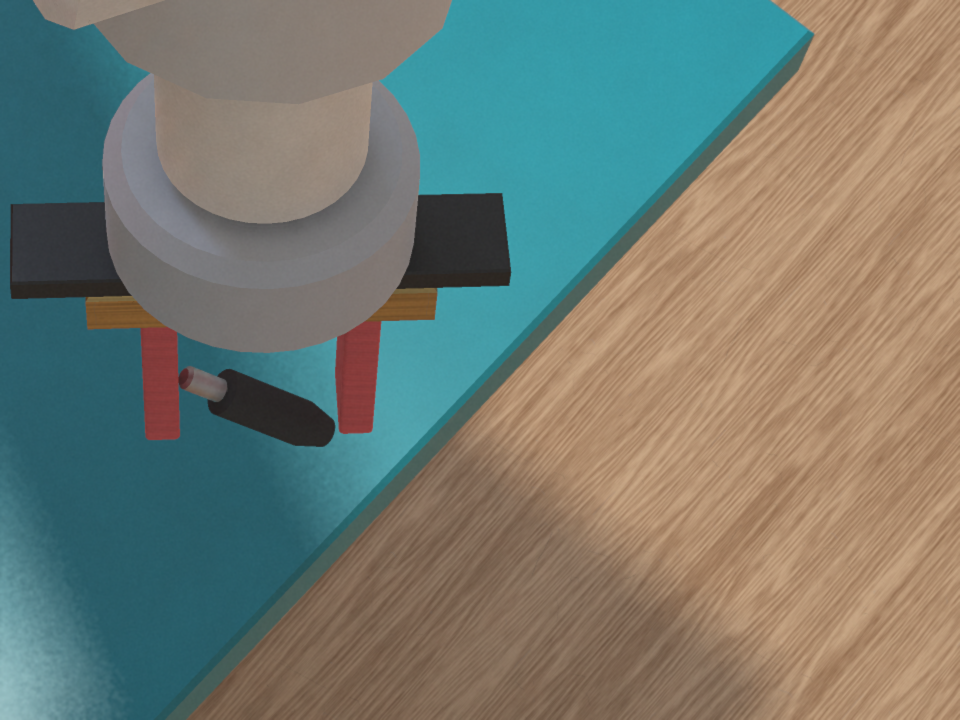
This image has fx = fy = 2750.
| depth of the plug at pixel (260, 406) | 24.5 inches |
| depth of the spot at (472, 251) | 22.7 inches |
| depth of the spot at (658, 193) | 34.8 inches |
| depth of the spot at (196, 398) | 32.8 inches |
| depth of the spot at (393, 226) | 21.5 inches |
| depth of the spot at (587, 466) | 61.2 inches |
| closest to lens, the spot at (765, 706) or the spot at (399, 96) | the spot at (399, 96) |
